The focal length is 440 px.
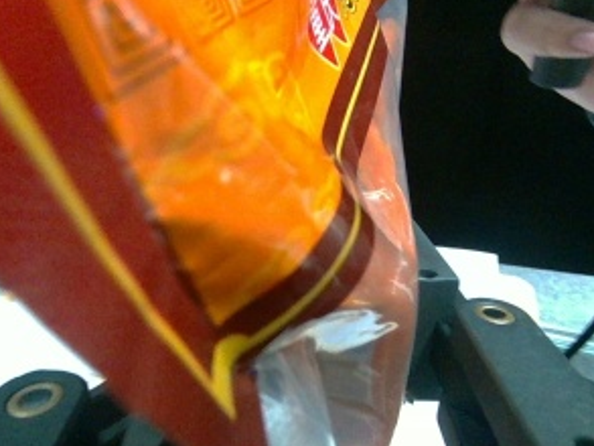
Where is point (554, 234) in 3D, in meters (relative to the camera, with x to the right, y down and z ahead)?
(0.669, 0.029, 1.163)

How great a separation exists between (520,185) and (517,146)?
103 millimetres

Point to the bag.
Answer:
(187,189)

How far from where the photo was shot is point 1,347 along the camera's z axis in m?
0.412

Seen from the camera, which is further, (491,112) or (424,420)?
(491,112)

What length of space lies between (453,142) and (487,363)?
3.417 ft

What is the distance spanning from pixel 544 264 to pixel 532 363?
1331mm

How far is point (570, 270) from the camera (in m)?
1.236

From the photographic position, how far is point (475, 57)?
37.22 inches

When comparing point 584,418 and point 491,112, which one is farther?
point 491,112

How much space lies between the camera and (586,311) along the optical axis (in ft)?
4.329

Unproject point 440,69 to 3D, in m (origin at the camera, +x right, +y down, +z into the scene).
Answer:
(0.308, -0.329, 0.960)

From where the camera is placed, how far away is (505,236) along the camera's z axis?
1.168 m

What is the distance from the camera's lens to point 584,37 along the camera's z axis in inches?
7.55

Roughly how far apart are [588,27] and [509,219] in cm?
103.6

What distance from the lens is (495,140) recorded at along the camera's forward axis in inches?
40.37

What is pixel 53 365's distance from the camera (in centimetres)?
38.9

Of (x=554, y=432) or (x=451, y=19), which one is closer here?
(x=554, y=432)
